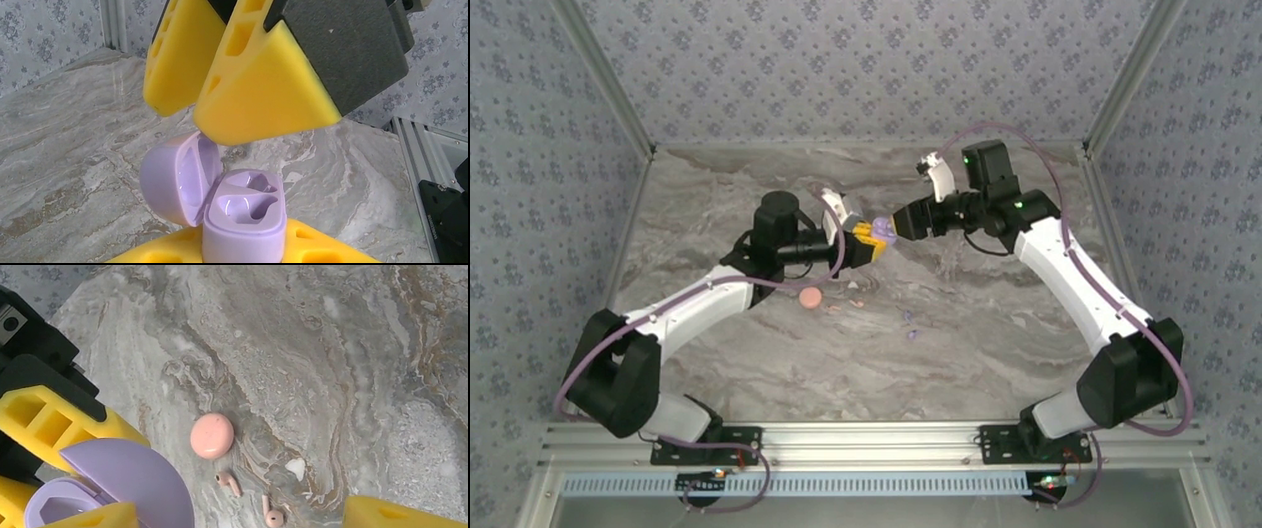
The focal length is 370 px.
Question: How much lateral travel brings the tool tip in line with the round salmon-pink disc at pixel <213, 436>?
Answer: 2.7 cm to the left.

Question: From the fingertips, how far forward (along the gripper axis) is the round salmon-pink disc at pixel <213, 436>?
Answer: 24.6 cm.

